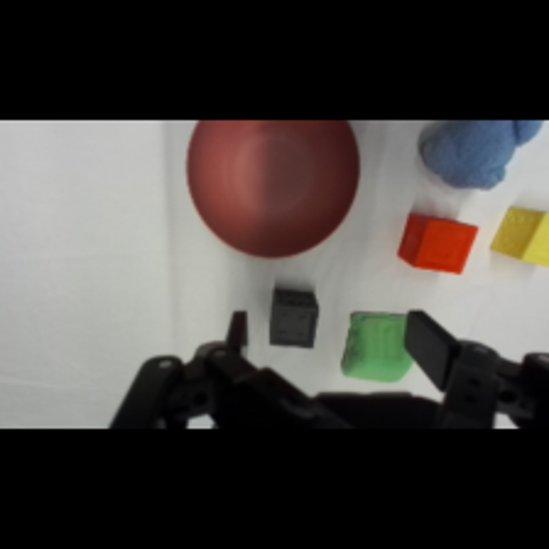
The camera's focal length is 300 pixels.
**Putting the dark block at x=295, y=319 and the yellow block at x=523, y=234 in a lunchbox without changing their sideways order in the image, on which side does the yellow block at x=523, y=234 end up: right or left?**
Right

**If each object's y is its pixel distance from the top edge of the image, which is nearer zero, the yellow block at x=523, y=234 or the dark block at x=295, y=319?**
The yellow block

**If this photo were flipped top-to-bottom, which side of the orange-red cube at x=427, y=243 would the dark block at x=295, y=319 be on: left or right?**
Left

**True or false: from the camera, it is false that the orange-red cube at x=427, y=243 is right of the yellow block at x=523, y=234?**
True

